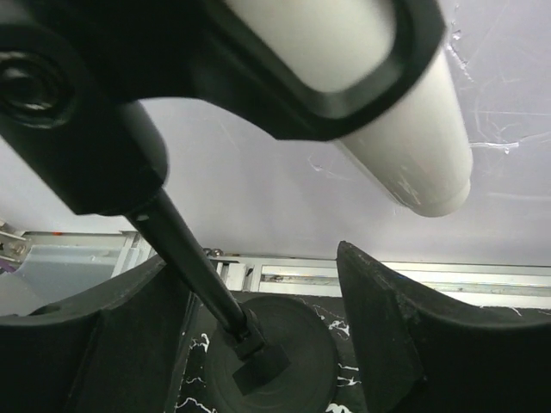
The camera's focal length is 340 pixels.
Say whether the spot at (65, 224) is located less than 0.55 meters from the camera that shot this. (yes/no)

Yes

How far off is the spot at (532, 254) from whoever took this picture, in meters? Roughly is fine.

0.30 meters

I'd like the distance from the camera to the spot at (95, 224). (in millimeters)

414 millimeters

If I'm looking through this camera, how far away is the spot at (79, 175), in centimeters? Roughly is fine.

6 centimeters

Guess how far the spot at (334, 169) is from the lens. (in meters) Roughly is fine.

0.24 meters

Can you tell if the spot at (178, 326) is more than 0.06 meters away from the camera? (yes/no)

Yes

